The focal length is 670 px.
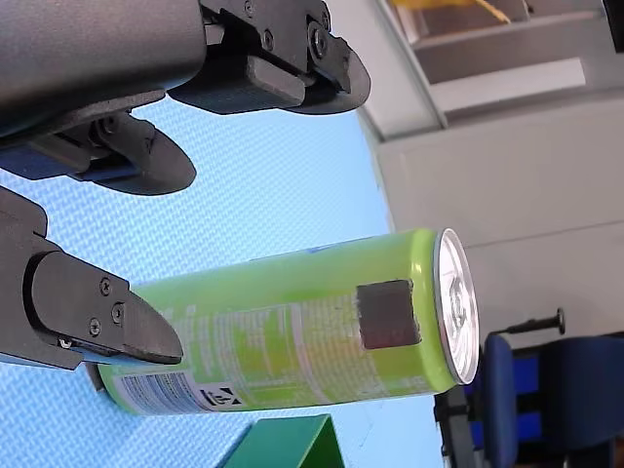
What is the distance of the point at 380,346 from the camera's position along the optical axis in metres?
0.194

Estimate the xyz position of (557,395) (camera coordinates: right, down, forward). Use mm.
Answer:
(1077, 469, 2132)

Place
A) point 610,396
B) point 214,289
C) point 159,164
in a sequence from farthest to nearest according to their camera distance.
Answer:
1. point 610,396
2. point 214,289
3. point 159,164

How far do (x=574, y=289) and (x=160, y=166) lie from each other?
246.8 centimetres

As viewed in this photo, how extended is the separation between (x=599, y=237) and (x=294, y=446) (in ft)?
7.514

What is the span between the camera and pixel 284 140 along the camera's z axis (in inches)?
18.27

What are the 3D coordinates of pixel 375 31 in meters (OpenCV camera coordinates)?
(0.387, -0.811, 2.100)

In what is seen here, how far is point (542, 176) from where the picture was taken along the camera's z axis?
2.248m

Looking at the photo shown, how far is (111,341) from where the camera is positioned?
129 mm

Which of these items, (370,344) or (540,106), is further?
(540,106)

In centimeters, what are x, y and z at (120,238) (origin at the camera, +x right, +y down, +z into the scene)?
(-6.2, -1.3, 28.1)

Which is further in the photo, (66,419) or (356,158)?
(356,158)

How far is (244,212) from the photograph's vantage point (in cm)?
39.0

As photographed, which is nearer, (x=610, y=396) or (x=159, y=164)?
(x=159, y=164)

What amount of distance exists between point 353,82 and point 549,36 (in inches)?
95.60

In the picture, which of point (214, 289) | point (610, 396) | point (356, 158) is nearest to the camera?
point (214, 289)

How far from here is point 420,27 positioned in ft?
7.653

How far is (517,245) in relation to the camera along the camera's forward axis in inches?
92.37

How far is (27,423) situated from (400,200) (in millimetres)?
2382

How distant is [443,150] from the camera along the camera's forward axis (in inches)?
93.72

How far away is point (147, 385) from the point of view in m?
0.238

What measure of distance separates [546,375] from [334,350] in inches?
89.71

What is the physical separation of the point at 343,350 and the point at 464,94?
2.396 meters
